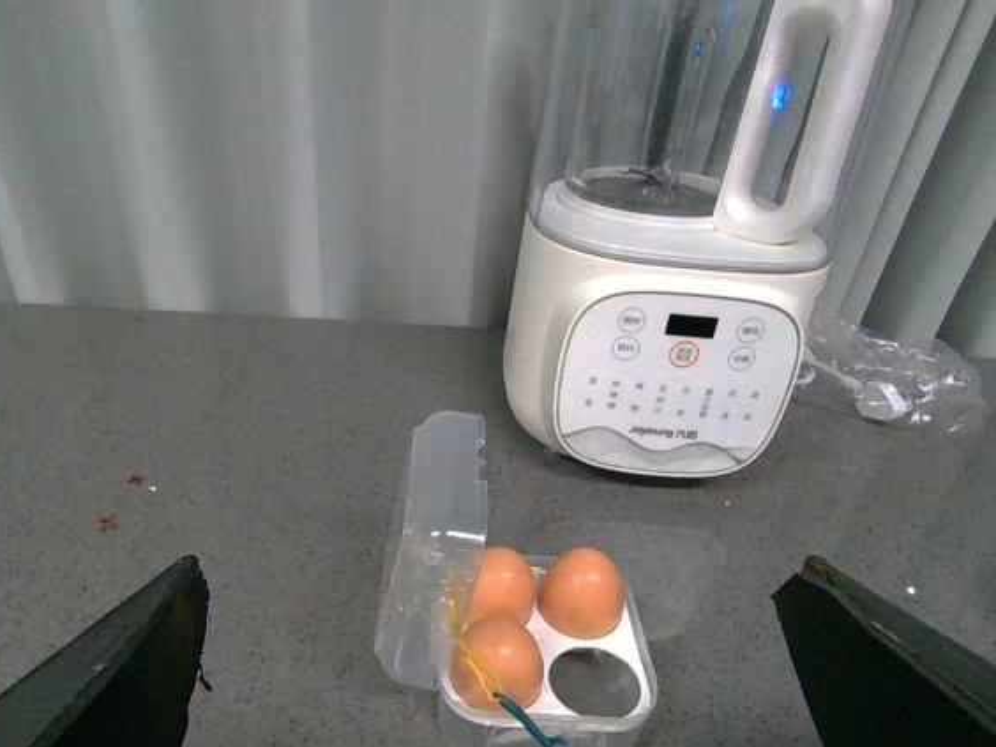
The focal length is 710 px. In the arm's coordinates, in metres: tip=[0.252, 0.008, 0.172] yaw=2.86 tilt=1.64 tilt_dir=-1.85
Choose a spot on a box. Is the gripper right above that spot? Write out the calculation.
Box: pixel (560, 728)
Where the gripper would land: below the image
Error right in the image ≈ 0.049 m
Error up in the image ≈ 0.125 m
Image right, in the arm's axes = (cos(yaw), sin(yaw)) = (cos(2.86), sin(2.86)) = (-0.961, 0.278)
Image up, in the arm's axes = (-sin(yaw), cos(yaw)) = (-0.278, -0.961)
Move = error right × image right + error up × image up = 0.049 × (-0.961, 0.278) + 0.125 × (-0.278, -0.961) = (-0.082, -0.107) m
Target = tip + move = (0.252, 0.008) + (-0.082, -0.107) = (0.170, -0.099) m
Length of the move = √((-0.082)² + (-0.107)²) = 0.135 m
Lined up (within 0.02 m)? 0.135 ≥ 0.02, so no
